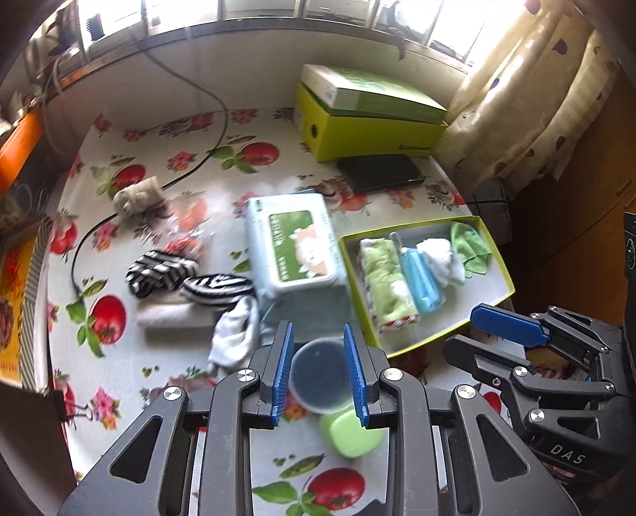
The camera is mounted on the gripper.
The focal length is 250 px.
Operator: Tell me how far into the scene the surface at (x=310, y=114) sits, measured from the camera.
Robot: 14.0 inches
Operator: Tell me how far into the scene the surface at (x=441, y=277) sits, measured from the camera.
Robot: 11.1 inches
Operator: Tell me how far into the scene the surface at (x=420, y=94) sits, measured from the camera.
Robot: 14.1 inches
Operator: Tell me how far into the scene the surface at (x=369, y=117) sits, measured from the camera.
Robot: 12.9 inches
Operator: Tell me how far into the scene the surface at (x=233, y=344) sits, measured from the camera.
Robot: 8.2 inches
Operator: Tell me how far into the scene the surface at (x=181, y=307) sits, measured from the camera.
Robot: 9.3 inches
